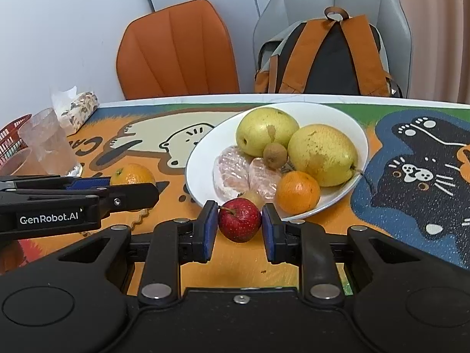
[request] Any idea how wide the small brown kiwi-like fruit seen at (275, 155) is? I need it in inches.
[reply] My estimate is 1.1 in.
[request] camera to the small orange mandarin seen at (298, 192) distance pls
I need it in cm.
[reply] Looks like 25.1 cm.
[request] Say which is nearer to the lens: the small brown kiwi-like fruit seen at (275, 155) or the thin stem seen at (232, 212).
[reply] It looks like the thin stem is nearer.
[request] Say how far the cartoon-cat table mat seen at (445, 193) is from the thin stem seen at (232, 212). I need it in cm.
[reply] Best guess: 24.9 cm.
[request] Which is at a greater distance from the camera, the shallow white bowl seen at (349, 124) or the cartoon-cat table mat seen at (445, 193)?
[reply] The shallow white bowl.
